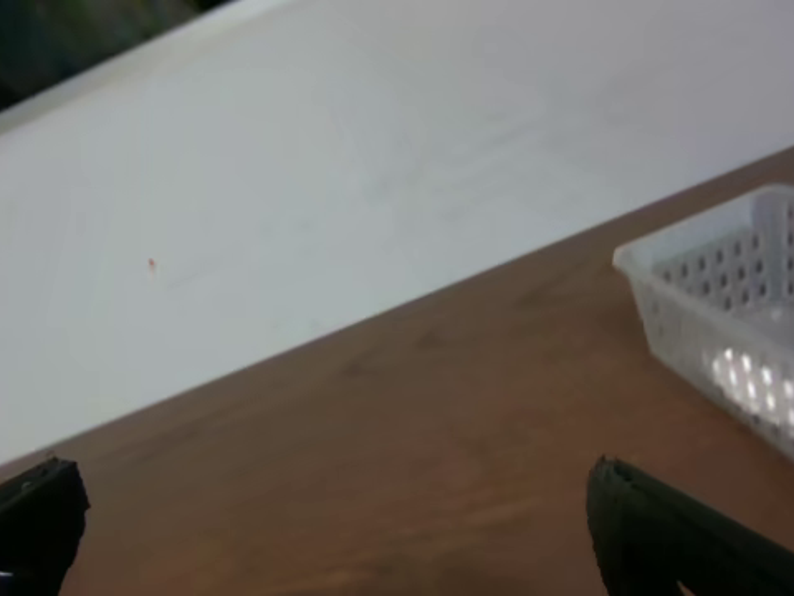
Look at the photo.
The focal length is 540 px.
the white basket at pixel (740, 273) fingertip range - 42.6 centimetres
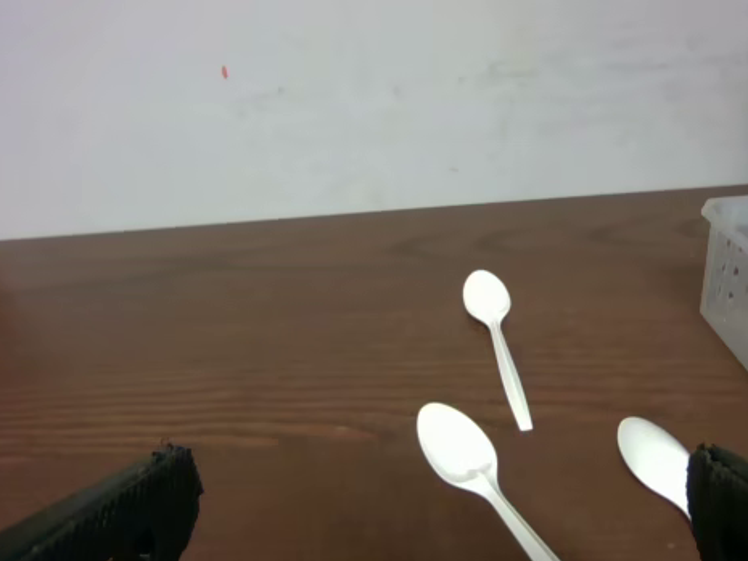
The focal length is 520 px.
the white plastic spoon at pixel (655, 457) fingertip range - 23.5 centimetres
